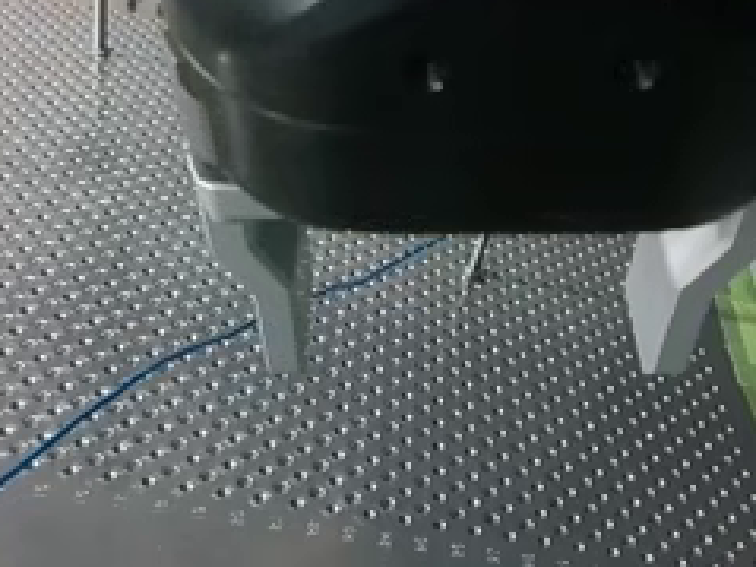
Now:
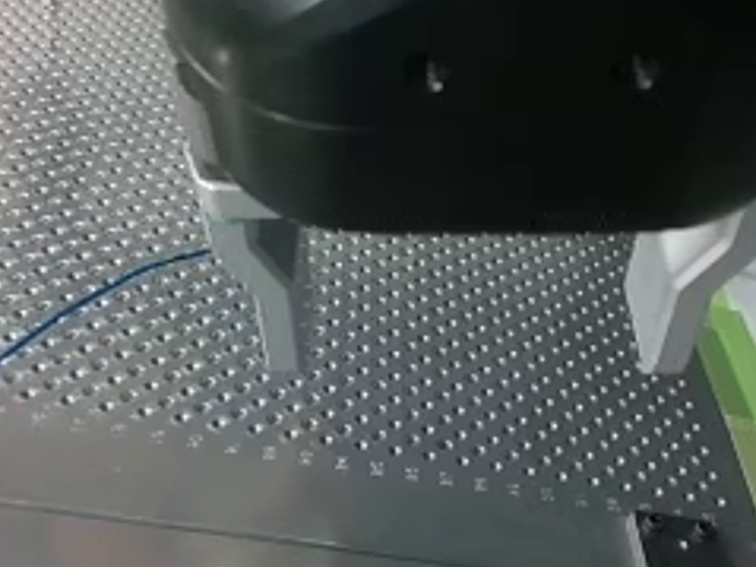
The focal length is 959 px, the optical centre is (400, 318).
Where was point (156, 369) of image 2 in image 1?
[198, 441]
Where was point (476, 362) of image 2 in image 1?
[522, 431]
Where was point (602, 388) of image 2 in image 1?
[654, 456]
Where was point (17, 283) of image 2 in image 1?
[62, 355]
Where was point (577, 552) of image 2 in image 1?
out of view
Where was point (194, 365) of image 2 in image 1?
[236, 437]
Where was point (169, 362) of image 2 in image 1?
[211, 435]
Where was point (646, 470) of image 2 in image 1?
[703, 545]
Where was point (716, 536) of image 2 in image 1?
out of view
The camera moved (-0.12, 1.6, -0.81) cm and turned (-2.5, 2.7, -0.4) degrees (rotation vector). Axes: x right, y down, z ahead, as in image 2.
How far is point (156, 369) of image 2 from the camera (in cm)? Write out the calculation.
In image 1: (198, 441)
Lens distortion: small
Without the rotation = (198, 441) rotated by (2.5, -2.7, 0.4) degrees = (151, 398)
Shift in y = 398 − 369 = 29 px
Pixels from centre = 398 − 318 = 80 px
Depth = (focal length × move down − pixels from centre × move ahead) / shift = (959 × 1.6 − 80 × (-0.81)) / 29 = (1534.4 − (-64.8)) / 29 = 1599.2 / 29 = 55.1 cm
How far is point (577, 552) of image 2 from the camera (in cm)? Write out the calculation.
In image 1: out of view, so can't triangulate
Depth by eye ≈ 52.2 cm
